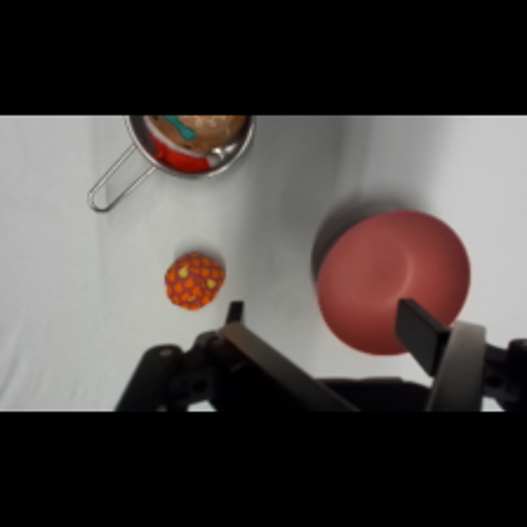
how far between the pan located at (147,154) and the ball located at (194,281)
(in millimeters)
145 mm.
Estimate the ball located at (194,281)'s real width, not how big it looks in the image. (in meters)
0.064 m.
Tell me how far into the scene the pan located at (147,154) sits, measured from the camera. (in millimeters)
299 mm.
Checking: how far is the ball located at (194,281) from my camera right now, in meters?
0.331 m.
